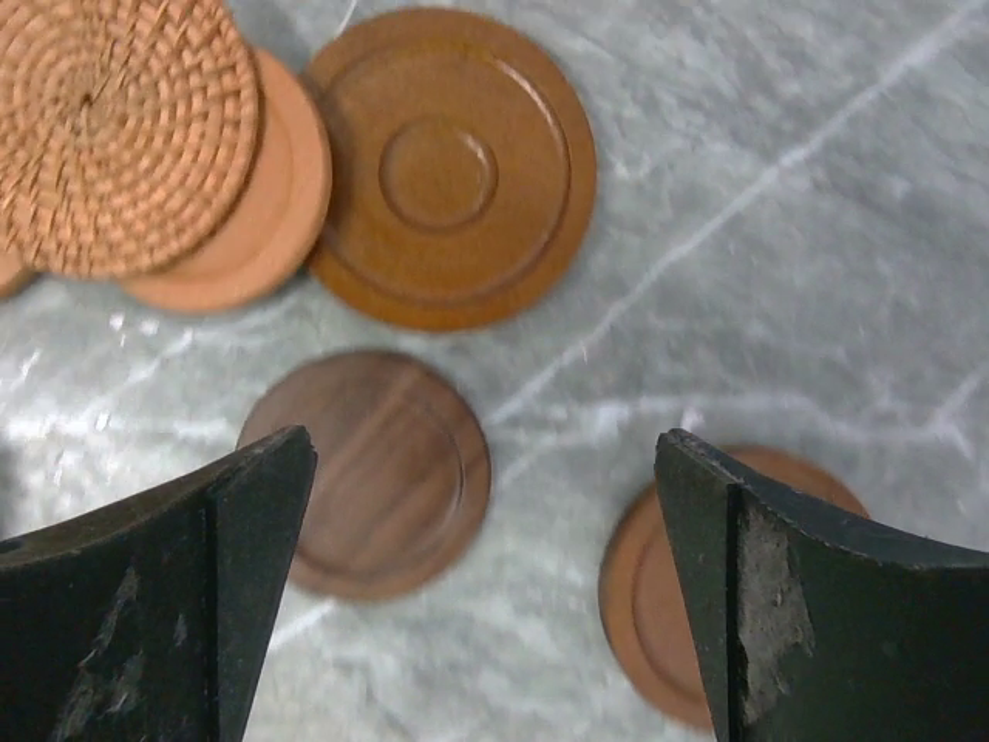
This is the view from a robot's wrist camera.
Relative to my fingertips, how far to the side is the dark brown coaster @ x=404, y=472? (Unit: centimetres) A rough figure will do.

left 3 centimetres

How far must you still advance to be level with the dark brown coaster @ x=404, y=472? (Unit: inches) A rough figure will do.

1 inch

